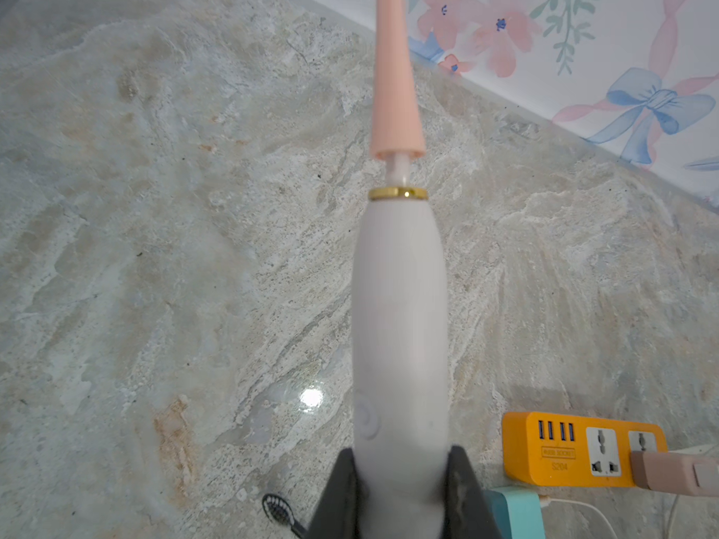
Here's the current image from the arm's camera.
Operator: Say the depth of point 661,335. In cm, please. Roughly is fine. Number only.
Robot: 38
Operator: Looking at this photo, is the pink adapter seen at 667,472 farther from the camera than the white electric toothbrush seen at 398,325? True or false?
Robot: true
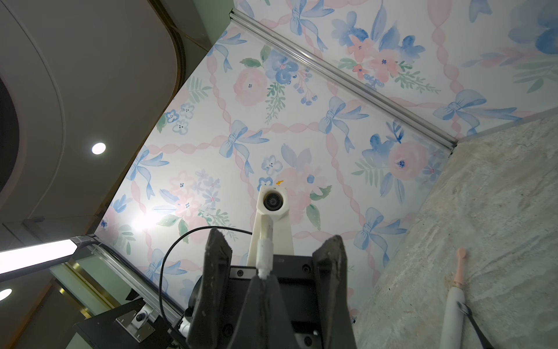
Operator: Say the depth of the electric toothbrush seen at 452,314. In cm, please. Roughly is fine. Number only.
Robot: 35
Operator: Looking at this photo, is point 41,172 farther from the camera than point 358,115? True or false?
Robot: true
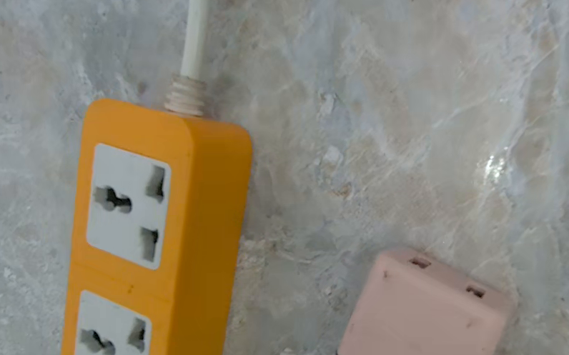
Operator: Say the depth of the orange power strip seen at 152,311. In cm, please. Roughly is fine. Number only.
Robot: 17
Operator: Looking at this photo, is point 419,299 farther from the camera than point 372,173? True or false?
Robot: false
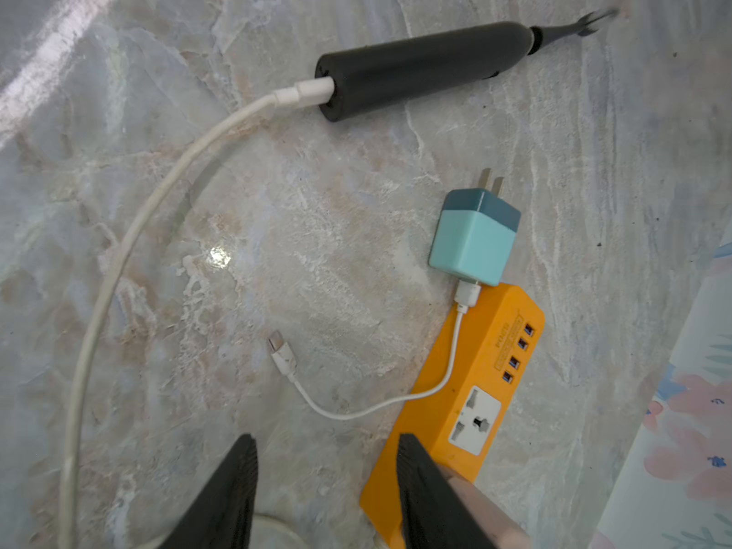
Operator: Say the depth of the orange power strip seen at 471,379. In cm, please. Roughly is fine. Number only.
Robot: 19
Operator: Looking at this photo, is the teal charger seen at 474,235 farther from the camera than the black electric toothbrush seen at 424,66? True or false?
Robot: true
